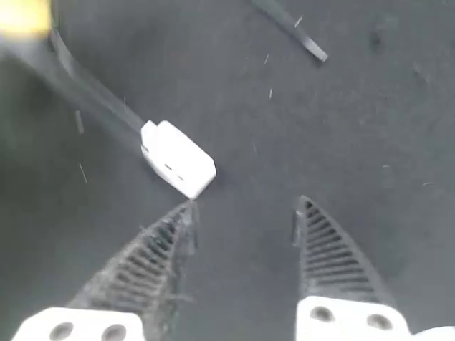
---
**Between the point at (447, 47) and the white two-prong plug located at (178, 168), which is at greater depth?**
point at (447, 47)

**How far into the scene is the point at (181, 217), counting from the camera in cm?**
11.7

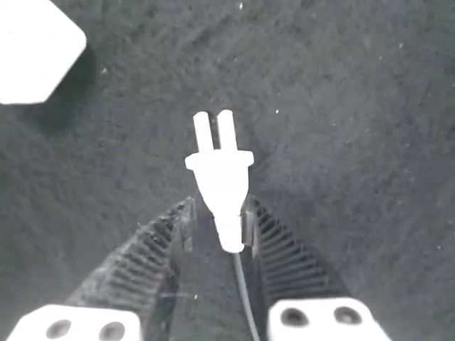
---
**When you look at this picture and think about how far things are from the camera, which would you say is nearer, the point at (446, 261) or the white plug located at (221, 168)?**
white plug located at (221, 168)

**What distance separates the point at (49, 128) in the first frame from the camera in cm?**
22.6

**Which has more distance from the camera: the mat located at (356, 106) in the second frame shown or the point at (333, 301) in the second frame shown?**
mat located at (356, 106) in the second frame shown

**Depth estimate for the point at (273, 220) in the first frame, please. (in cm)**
26.9

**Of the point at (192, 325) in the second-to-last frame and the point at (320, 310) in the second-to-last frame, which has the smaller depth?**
point at (320, 310) in the second-to-last frame

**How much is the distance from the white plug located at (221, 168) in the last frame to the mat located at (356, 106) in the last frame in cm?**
5.8

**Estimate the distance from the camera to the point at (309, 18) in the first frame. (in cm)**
26.1

